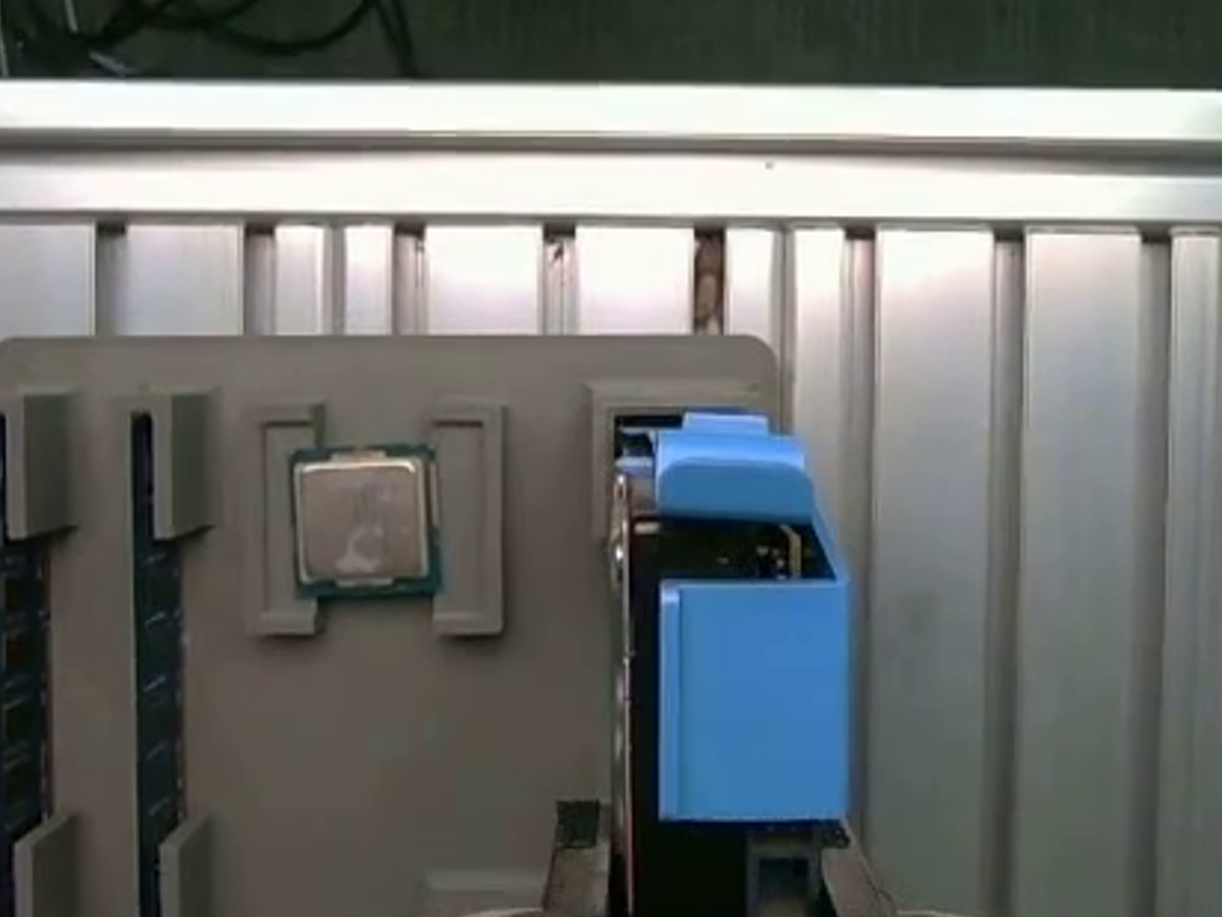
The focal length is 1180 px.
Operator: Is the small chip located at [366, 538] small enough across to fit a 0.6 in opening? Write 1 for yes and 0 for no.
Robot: 0
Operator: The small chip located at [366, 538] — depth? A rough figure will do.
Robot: about 12 in
